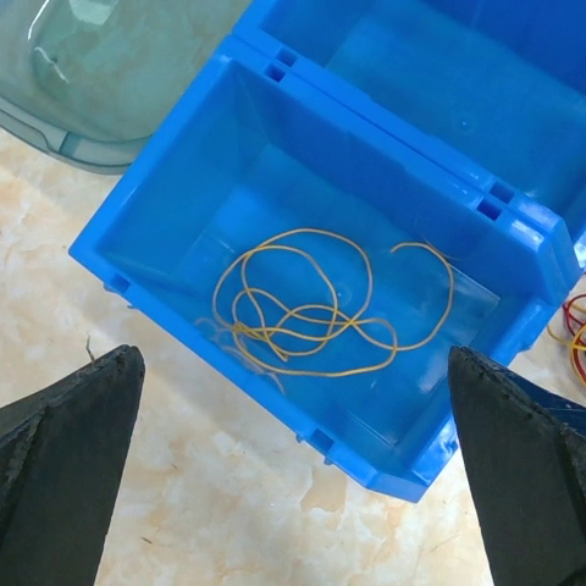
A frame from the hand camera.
Input: The blue bin at 451,125 is on the left or the right of the end effector?
Output: right
Input: How much does the wrist need to advance for the fingertips to be even with the blue bin at 451,125 in inches?
Output: 10.1 in
